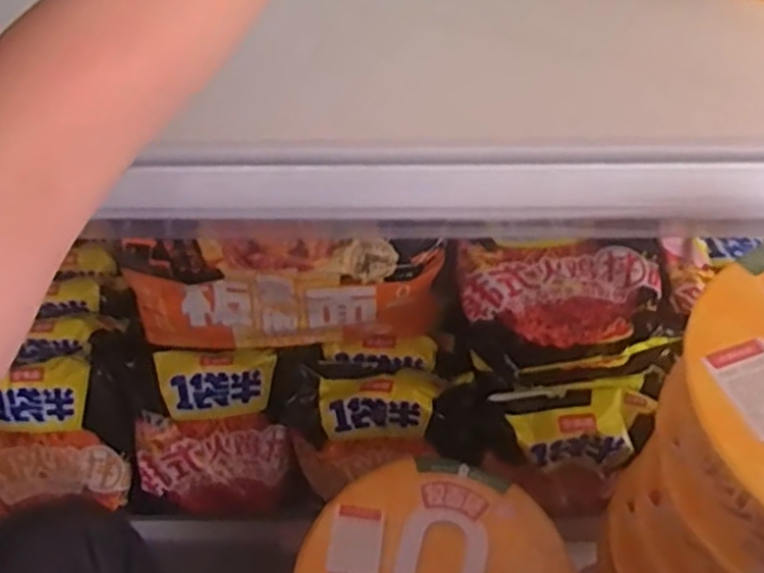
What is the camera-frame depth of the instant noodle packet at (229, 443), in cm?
64.6
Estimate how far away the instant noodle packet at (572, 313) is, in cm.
55.6
